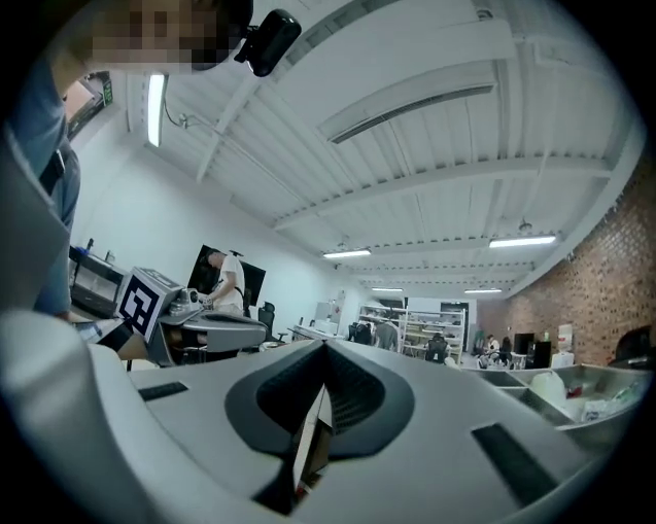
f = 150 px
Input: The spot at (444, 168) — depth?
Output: ~1.31 metres.
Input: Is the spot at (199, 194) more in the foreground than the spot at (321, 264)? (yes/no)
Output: Yes.
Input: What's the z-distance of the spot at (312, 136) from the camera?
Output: ~1.39 metres.
